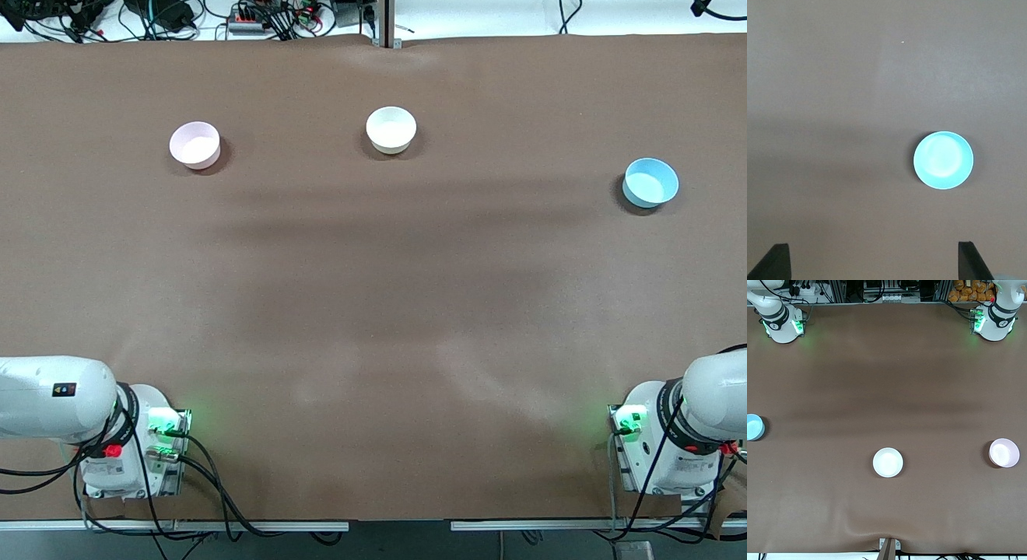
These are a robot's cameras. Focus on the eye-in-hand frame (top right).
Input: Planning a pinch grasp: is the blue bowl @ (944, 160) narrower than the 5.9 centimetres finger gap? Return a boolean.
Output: false
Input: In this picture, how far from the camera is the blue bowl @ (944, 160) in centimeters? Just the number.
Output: 60.3
